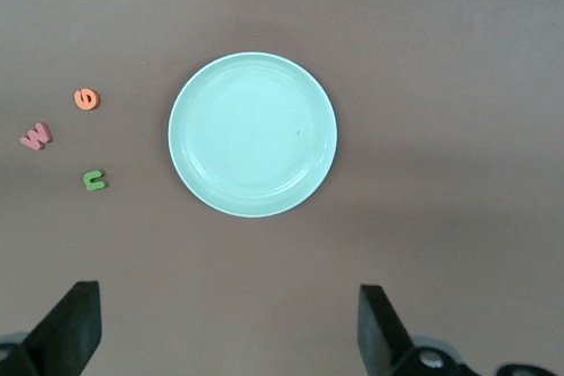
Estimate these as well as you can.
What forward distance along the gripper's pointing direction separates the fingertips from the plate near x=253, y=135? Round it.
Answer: Looks like 38 centimetres.
